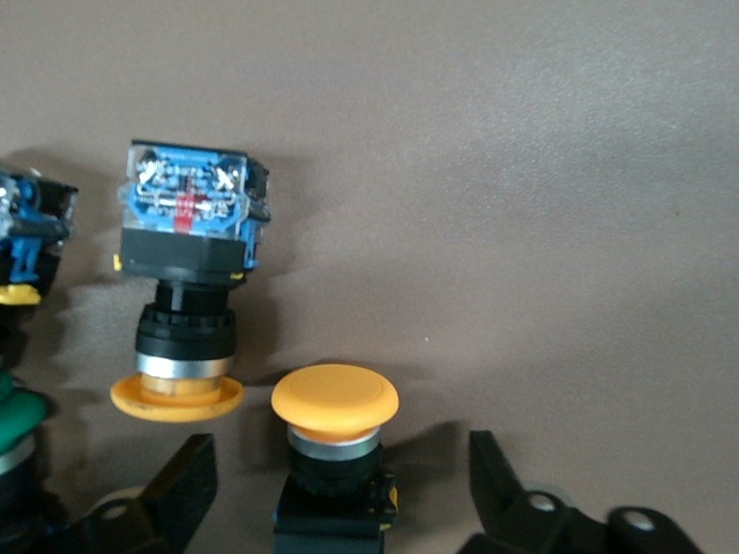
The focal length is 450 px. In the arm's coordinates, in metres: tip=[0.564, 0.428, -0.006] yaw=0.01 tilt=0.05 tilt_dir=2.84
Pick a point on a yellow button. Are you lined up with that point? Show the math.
Yellow button: at (333, 431)
Where the gripper would land: (342, 441)
Gap right in the image ≈ 0.001 m
Gap up in the image ≈ 0.019 m
Image right, in the arm's axes = (cos(yaw), sin(yaw)) = (cos(0.01), sin(0.01)) = (1.000, 0.010)
Image up, in the arm's axes = (-sin(yaw), cos(yaw)) = (-0.010, 1.000)
Move = gap right × image right + gap up × image up = 0.001 × (1.000, 0.010) + 0.019 × (-0.010, 1.000) = (0.001, 0.019) m
Goal = tip + move = (0.564, 0.428) + (0.001, 0.019) = (0.565, 0.447) m
Distance to move = √(0.001² + 0.019²) = 0.019 m
Lined up (within 0.02 m)? 0.019 < 0.02, so yes
